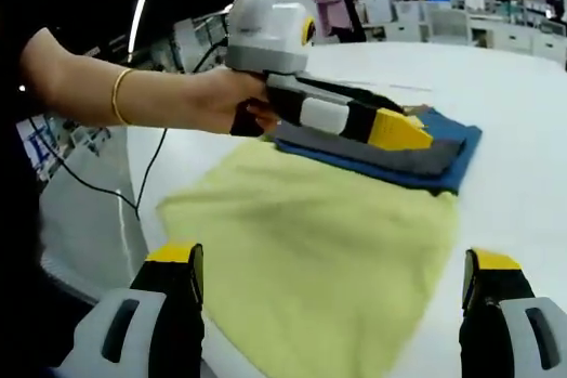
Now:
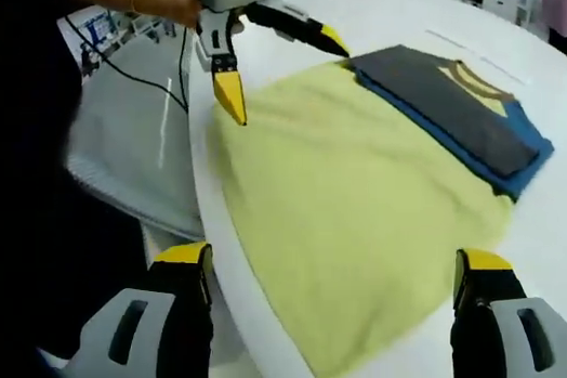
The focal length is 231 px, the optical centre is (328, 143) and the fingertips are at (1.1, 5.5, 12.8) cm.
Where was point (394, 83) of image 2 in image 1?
[309, 140]
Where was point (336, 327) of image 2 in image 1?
[327, 368]
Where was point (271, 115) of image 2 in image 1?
[211, 201]
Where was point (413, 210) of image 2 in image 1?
[358, 241]
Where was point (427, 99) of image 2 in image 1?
[343, 142]
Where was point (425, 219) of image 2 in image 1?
[372, 245]
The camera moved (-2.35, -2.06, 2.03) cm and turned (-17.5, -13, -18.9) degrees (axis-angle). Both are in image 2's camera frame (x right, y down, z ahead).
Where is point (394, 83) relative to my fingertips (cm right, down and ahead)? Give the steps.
In image 1: (309, 140)
Lens distortion: too large to triangulate
Depth by eye ≈ 32.2 cm
Right of the camera ≈ 9.7 cm
Down from the camera ≈ -8.8 cm
From the fingertips = (right, down, depth) - fingertips = (9.7, -8.8, 32.2) - (1.1, 5.5, 12.8) = (8.6, -14.3, 19.4) cm
Between the fingers? no
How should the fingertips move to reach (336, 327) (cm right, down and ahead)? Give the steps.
In image 1: (327, 368)
Lens distortion: too large to triangulate
Depth by eye ≈ 13.2 cm
Right of the camera ≈ 0.6 cm
Down from the camera ≈ 13.8 cm
From the fingertips = (right, down, depth) - fingertips = (0.6, 13.8, 13.2) - (1.1, 5.5, 12.8) = (-0.5, 8.3, 0.4) cm
Between the fingers? no
